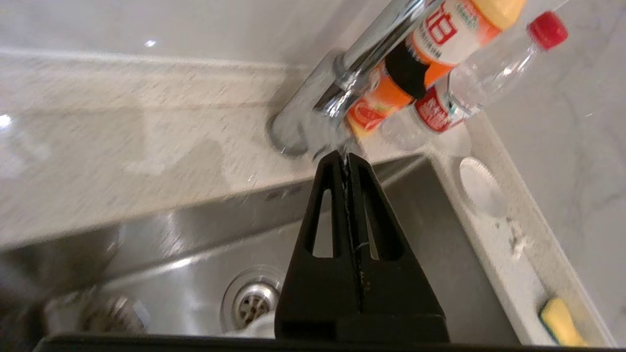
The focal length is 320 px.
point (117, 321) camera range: 37.6cm
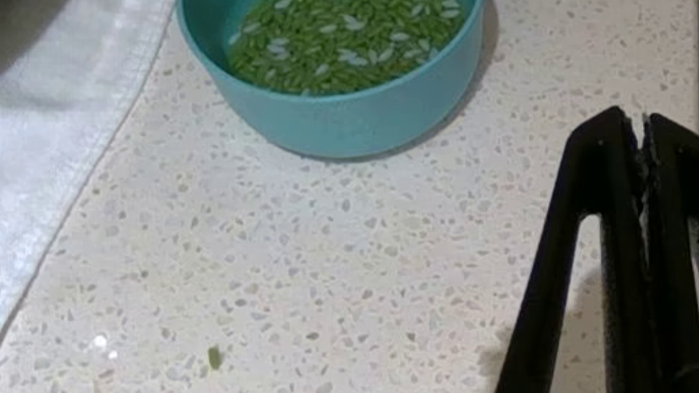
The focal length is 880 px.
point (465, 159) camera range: 34.9cm
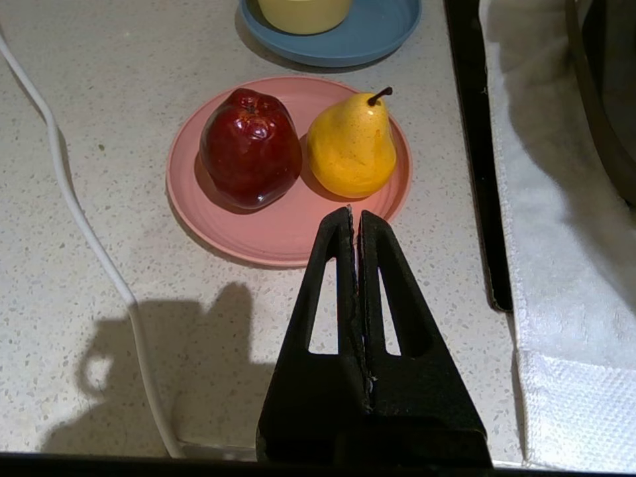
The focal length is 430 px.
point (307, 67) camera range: 45.6cm
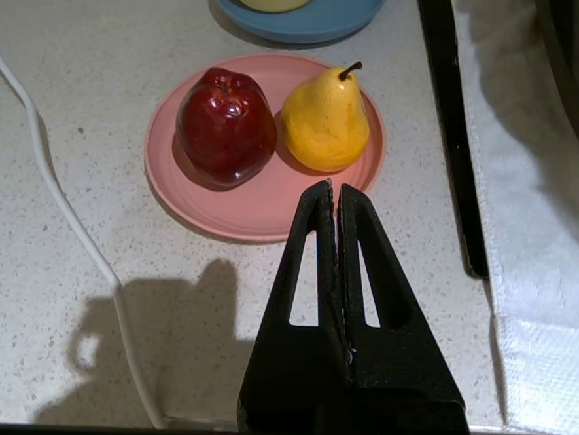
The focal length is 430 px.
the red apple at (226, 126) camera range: 29.3cm
